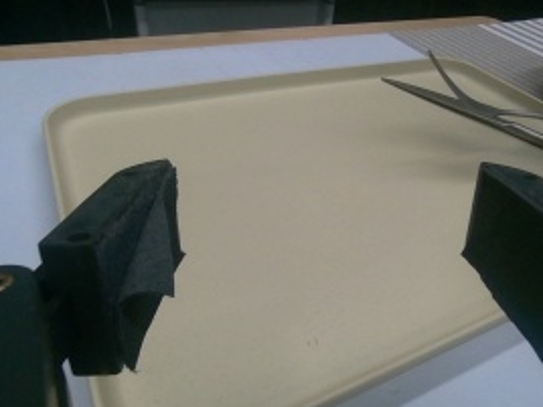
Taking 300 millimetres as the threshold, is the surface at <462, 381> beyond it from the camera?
no
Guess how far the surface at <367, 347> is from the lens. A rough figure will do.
209 millimetres, roughly.
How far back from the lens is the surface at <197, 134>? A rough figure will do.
It's 337 millimetres away.
